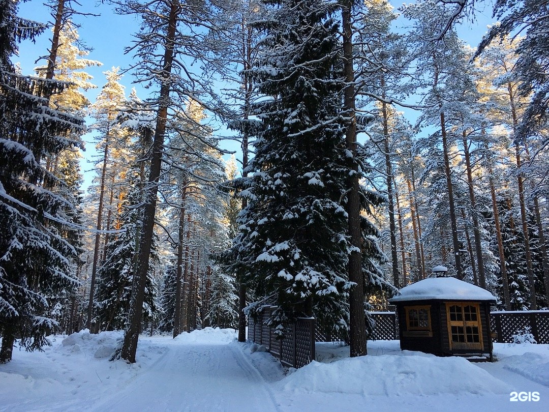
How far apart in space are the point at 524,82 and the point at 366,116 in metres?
5.09

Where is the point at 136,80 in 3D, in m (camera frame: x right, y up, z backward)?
(-4.41, 4.02, -10.55)

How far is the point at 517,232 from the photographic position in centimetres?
2738

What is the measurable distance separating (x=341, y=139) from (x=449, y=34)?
17.2 feet

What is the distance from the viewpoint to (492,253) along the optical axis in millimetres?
27797

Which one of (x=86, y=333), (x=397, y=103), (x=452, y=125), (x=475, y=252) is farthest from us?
(x=475, y=252)

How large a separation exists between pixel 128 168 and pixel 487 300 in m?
18.9

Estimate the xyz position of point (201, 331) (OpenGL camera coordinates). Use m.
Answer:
(-5.07, -8.75, -22.86)

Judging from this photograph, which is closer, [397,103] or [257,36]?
[397,103]

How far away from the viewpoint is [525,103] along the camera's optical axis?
1622 cm

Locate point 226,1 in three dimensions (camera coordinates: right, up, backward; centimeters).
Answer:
(-163, 701, -1128)

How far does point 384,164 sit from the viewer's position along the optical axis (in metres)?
19.4

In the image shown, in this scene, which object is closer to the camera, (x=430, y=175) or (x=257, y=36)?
(x=257, y=36)

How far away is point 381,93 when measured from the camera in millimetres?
11531

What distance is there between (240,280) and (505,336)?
11.4m

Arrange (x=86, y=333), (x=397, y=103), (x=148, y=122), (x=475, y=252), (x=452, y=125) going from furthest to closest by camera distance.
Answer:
(x=475, y=252), (x=452, y=125), (x=86, y=333), (x=148, y=122), (x=397, y=103)

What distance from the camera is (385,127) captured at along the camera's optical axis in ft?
66.5

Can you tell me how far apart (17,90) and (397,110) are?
74.9 ft

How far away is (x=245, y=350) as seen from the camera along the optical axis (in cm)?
1395

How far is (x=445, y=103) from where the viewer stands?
12.6 meters

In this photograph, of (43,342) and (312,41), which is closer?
(43,342)

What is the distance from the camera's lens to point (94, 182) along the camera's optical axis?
25562 millimetres

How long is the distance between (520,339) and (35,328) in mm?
16156
